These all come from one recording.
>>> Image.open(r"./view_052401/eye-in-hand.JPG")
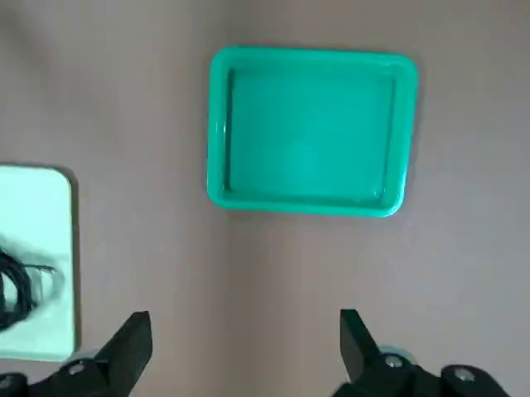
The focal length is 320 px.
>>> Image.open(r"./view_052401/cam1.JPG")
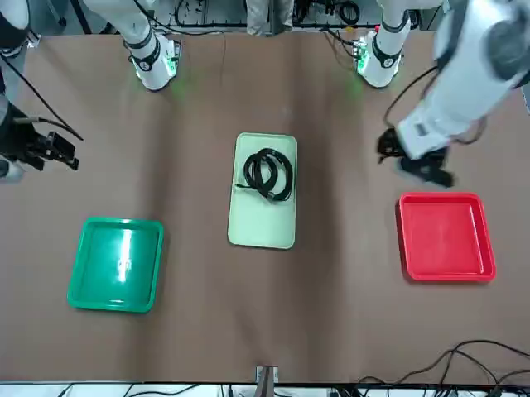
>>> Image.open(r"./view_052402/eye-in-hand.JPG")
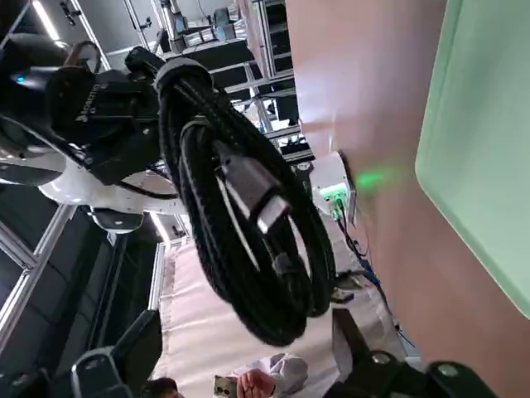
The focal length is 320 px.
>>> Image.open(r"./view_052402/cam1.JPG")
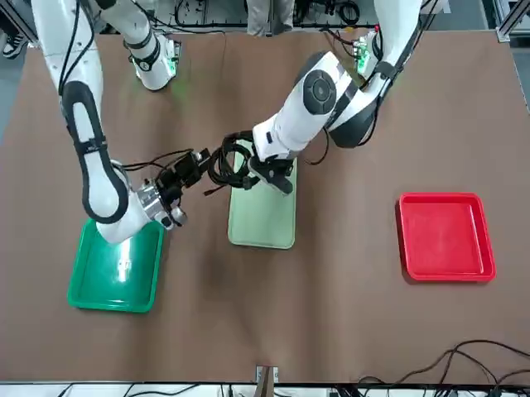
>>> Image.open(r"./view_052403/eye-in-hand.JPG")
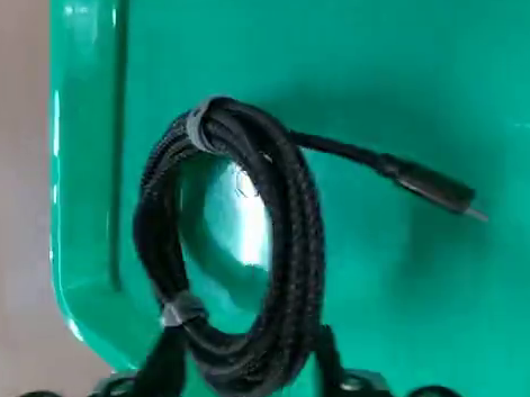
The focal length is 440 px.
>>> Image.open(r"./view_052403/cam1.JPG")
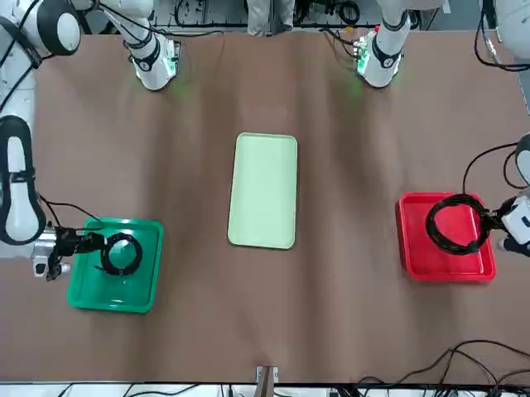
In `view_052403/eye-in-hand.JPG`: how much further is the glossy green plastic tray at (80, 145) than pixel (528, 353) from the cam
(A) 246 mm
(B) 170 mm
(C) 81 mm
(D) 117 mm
D
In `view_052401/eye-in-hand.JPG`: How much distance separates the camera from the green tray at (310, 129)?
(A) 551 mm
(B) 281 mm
A
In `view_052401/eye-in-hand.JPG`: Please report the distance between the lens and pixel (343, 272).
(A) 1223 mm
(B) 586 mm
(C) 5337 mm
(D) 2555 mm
B
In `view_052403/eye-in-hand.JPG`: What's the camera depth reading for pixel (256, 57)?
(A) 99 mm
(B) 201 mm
B
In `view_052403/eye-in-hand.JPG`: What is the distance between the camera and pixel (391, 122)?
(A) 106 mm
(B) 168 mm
B
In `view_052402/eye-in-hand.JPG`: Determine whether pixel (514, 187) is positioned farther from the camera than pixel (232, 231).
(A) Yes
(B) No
A
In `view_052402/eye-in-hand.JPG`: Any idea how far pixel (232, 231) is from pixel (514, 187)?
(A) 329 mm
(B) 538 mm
A
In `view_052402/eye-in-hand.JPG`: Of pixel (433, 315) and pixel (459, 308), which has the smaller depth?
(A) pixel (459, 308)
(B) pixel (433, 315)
A
